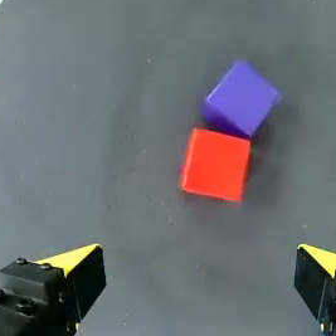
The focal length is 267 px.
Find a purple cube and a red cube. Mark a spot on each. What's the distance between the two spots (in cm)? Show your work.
Purple cube: at (240, 96), depth: about 13.0 cm
Red cube: at (214, 163), depth: about 12.7 cm
Difference in the image plane: about 3.6 cm
Depth difference = 13.0 - 12.7 = 0.3 cm
Distance = sqrt(difference in the image plane^2 + depth difference^2) = sqrt(3.6^2 + 0.3^2) = 3.6 cm
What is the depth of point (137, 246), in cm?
14.6
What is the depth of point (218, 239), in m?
0.152
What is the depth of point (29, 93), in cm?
14.5
